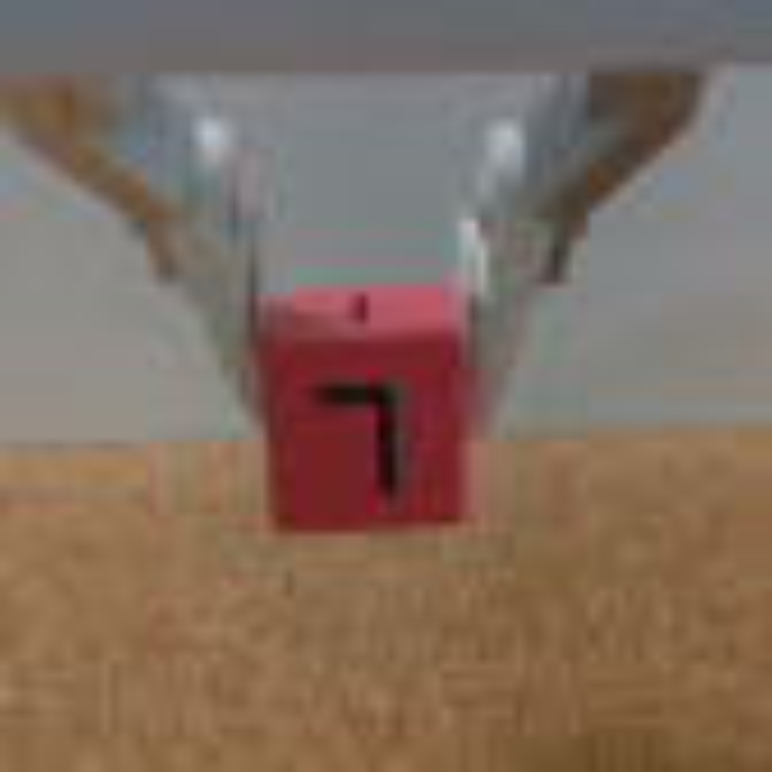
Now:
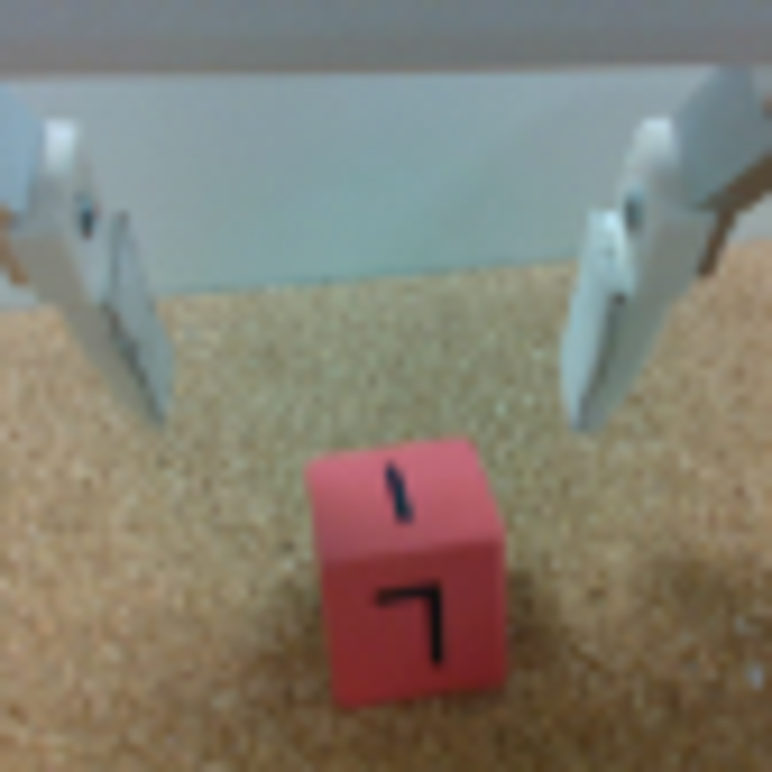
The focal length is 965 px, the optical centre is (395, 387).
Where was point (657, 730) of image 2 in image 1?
out of view
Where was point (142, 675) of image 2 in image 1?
out of view
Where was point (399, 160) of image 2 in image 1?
[524, 341]
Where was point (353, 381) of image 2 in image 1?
[467, 563]
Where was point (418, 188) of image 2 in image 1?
[539, 364]
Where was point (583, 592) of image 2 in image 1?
out of view
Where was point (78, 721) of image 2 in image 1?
out of view
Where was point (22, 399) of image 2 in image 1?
[190, 551]
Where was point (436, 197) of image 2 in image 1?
[555, 373]
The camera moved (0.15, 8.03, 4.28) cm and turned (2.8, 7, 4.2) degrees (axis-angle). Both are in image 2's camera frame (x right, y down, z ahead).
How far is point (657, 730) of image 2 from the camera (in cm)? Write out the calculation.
Same point in image 1: out of view, so can't triangulate
Depth by eye ≈ 17.7 cm
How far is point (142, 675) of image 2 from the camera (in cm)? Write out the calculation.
Same point in image 1: out of view, so can't triangulate
Depth by eye ≈ 19.6 cm
